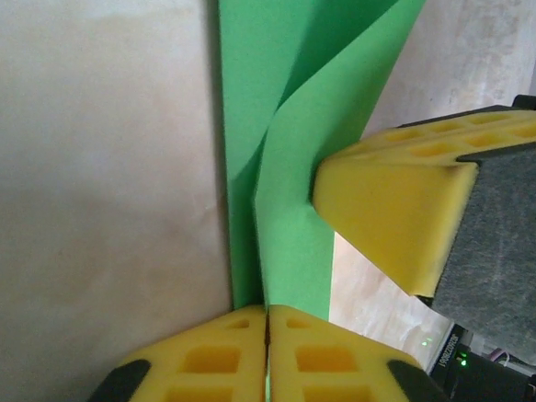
How much farther forward along the tool axis is the green sheet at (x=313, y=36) than the fingertips?
around 1.0 inches
I'm aiming for the green sheet: left or right from here?
right
How far is the green sheet displaced vertically from the end effector's aim, in the end effector frame?
up 2.6 inches
